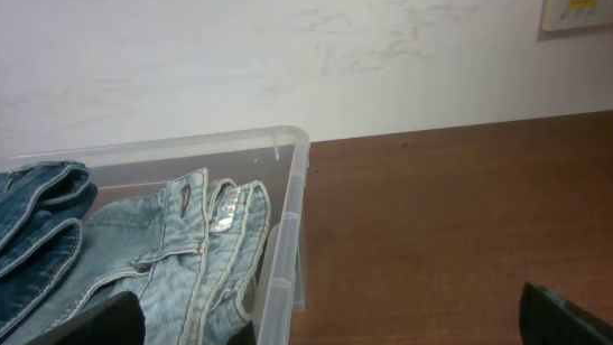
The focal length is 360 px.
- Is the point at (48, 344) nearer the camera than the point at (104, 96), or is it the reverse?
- the point at (48, 344)
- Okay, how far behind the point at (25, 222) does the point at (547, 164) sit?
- 22.2 cm
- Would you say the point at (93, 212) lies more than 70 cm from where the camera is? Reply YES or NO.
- NO
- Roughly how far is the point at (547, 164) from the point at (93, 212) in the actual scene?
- 53.8 cm
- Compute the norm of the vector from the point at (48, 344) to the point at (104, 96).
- 61.9 cm
